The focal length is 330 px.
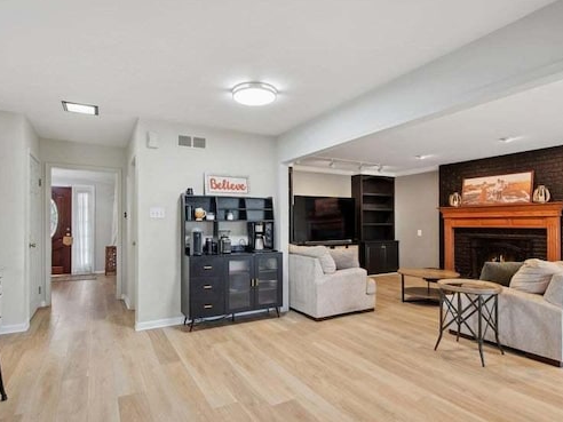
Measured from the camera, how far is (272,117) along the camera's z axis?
3.93 m

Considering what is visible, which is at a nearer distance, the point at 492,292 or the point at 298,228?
the point at 492,292

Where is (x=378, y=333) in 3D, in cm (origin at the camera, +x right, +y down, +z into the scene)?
(109, 139, 378)

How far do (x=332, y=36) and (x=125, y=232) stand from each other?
180 inches

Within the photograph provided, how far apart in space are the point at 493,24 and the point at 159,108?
300 cm

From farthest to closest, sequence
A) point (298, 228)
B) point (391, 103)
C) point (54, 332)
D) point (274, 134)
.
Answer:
point (298, 228), point (274, 134), point (54, 332), point (391, 103)

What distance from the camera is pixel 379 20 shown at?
2092 millimetres

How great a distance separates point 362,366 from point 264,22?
2788 millimetres

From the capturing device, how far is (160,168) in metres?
3.99

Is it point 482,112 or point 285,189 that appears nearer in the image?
point 482,112

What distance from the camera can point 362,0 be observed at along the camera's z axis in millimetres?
1911

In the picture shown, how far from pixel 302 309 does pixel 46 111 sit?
12.7ft

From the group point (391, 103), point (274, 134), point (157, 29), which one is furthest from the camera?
point (274, 134)

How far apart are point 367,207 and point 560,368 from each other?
5.19 m

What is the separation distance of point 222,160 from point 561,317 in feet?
12.8

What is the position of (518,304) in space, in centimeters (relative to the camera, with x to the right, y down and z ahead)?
(226, 90, 323)

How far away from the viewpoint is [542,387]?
101 inches

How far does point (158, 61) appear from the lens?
2530 millimetres

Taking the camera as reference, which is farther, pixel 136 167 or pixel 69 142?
pixel 69 142

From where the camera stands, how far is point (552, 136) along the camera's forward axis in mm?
4954

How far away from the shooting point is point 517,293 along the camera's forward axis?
3.29 meters

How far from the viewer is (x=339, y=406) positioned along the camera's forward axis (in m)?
2.25

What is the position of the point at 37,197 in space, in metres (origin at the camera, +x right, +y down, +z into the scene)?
(-3.46, -0.19, 4.54)
